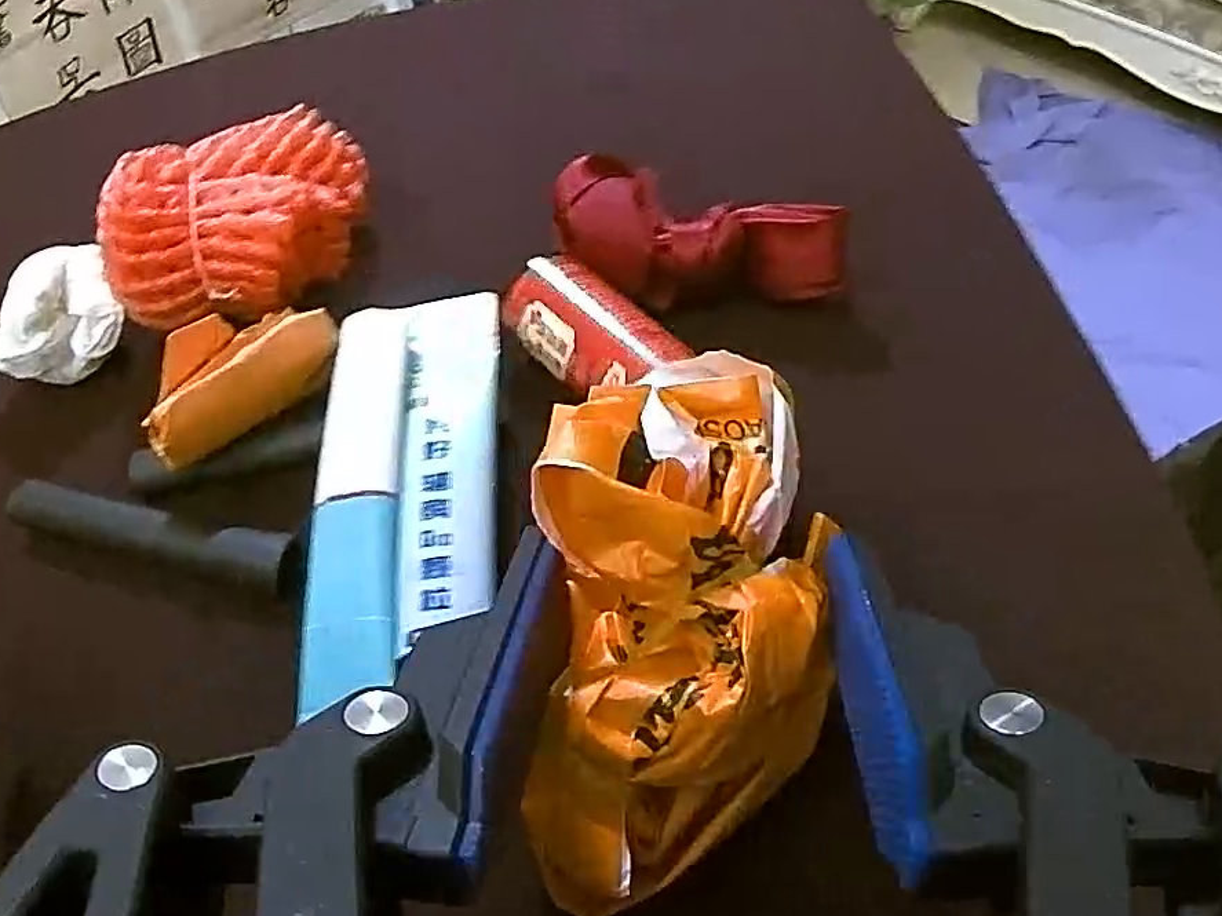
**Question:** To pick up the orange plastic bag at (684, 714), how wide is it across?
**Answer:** 3.1 cm

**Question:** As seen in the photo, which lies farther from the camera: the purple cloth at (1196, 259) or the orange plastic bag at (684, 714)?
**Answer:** The purple cloth

